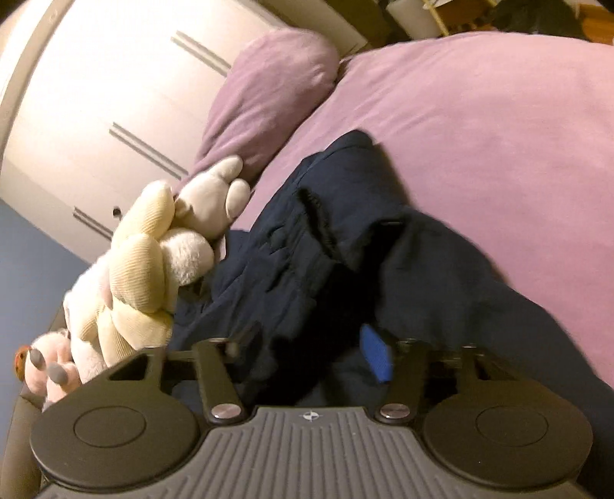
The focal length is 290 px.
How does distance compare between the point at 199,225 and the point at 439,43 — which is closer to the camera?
the point at 439,43

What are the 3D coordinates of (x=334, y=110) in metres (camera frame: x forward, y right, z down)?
(0.470, 0.042, -0.270)

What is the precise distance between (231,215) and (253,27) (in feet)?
5.456

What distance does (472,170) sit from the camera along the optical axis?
6.71 inches

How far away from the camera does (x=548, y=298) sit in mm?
98

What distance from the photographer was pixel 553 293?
9.7 cm

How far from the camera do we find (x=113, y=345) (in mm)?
548

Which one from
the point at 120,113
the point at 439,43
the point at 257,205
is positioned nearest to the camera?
the point at 439,43

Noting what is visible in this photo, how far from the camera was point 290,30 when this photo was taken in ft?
1.814

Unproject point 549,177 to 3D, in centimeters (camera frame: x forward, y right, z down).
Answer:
(11.8, 13.7, -4.7)

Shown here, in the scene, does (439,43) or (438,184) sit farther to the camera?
(439,43)

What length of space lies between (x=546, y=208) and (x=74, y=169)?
257.4 centimetres

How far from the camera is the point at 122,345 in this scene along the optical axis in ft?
1.811

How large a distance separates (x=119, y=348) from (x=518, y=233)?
0.744 metres

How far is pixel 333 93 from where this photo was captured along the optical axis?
1.807ft

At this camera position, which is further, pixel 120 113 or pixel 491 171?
pixel 120 113

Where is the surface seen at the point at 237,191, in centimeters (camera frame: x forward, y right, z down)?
(59.2, -15.8, -14.6)

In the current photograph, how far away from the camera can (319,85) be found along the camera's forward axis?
0.551 metres

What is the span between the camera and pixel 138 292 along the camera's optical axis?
464 mm

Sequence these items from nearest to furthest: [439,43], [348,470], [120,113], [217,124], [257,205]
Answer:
[348,470] → [439,43] → [257,205] → [217,124] → [120,113]

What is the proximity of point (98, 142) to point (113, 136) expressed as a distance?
150mm

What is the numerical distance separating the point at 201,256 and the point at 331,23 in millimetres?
3380

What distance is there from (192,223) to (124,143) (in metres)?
1.707
